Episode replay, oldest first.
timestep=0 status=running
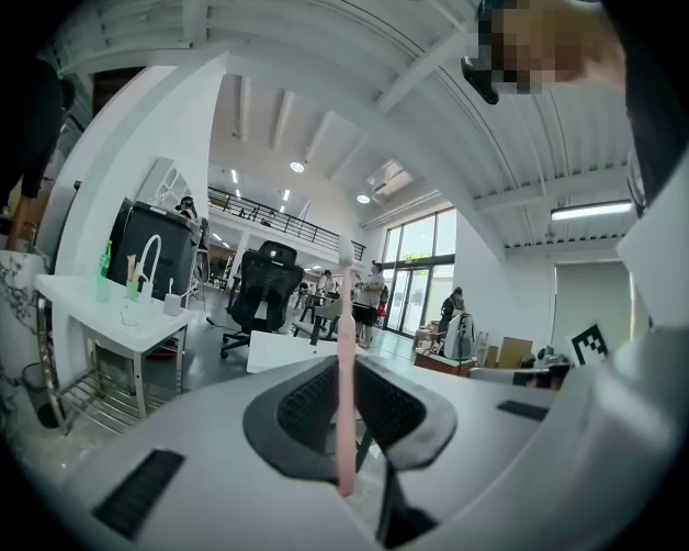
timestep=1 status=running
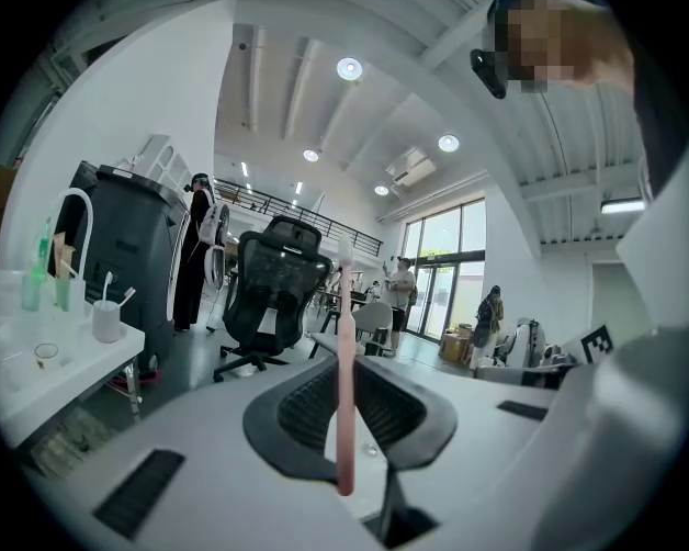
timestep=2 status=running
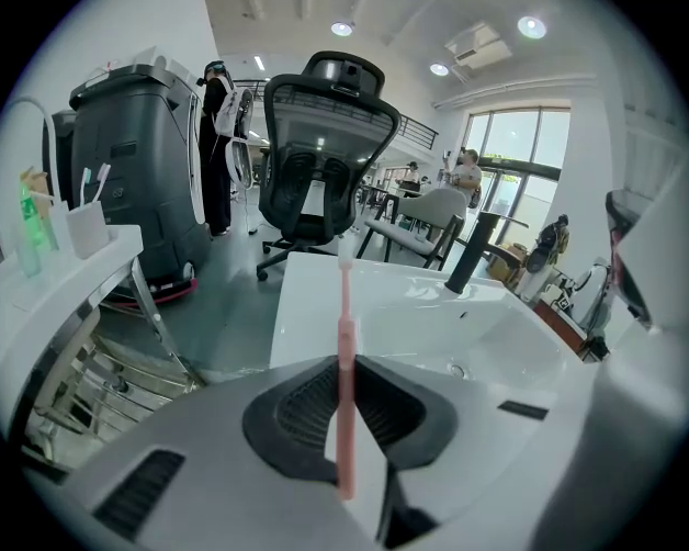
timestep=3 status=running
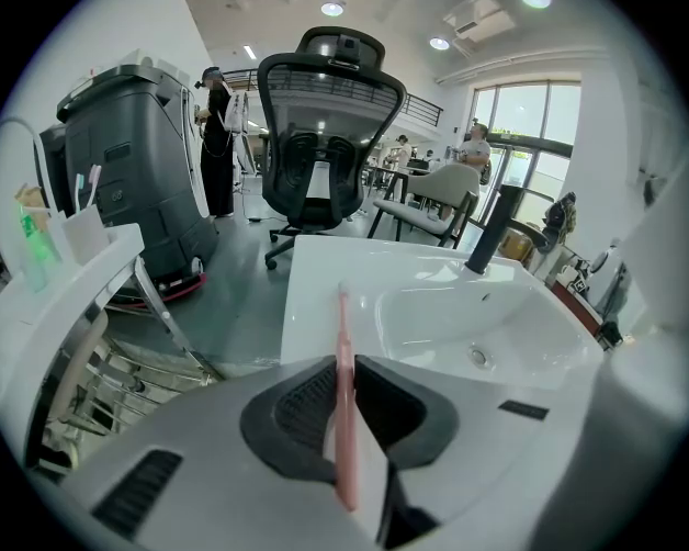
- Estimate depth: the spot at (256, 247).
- ~1.10 meters
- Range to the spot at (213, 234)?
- ~0.95 meters
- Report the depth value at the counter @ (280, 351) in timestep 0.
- ~0.69 meters
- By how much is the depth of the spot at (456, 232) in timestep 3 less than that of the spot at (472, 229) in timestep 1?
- 3.23 meters
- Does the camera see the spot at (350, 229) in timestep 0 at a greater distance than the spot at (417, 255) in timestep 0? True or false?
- true
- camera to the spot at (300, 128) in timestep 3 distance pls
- ~0.49 meters
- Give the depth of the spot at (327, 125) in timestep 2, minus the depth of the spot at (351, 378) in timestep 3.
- 0.39 meters
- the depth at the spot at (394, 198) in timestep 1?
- ~6.60 meters
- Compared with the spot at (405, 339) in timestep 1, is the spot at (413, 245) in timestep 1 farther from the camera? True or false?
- true
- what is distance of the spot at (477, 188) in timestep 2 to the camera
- ~1.68 meters
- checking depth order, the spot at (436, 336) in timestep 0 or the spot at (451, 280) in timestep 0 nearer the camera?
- the spot at (436, 336) in timestep 0
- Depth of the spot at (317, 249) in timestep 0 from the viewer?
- ~6.67 meters
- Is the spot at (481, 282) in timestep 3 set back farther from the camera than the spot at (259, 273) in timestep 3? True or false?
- false
